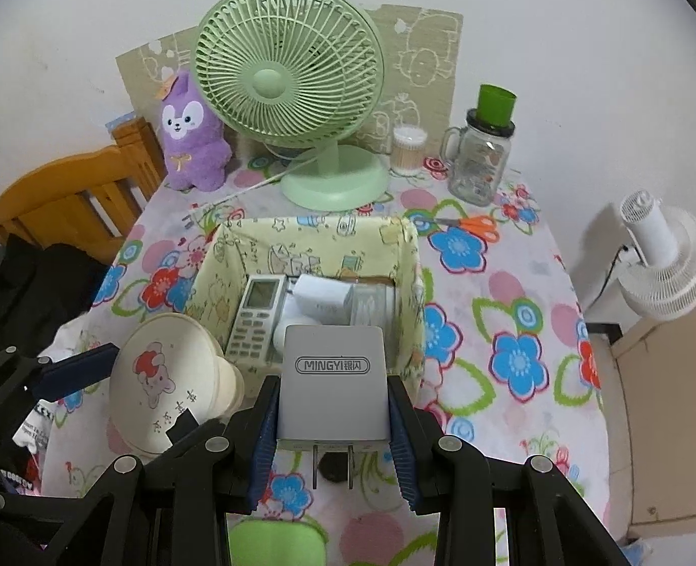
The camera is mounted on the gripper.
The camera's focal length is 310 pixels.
Distance, the purple plush rabbit near [193, 131] to the green case near [279, 555], in centimeters? Number only.
57.3
Guess how far the green desk fan near [294, 86] is from the lens. I need it in centimeters. Number only.
26.3
50 cm: is the remote control near [253, 319] farther than that from the camera? (Y/N)
N
Would the green case near [279, 555] be more than 40 cm from the camera in this shot? (Y/N)
N
Is it the purple plush rabbit near [193, 131] or the white MINGYI charger near [331, 385] that's closer to the camera?
white MINGYI charger
